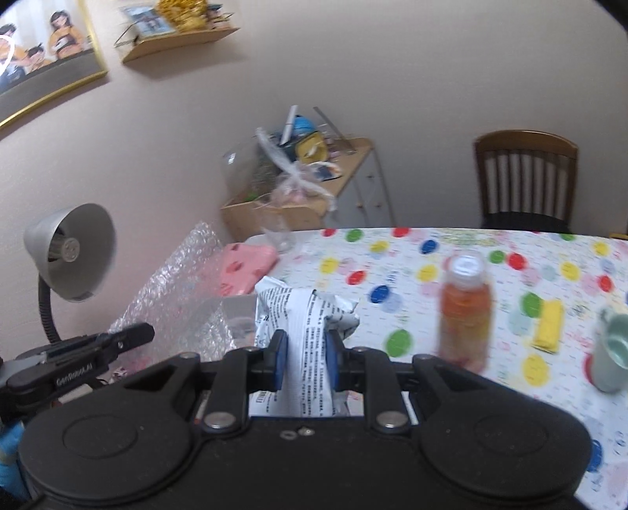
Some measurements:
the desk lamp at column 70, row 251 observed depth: 32 centimeters.
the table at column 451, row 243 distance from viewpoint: 55 centimeters.
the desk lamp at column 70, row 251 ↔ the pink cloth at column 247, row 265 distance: 45 centimeters.
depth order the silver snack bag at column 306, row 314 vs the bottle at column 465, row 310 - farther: The bottle.
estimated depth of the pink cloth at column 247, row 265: 72 centimeters.
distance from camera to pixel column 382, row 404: 6 centimeters.
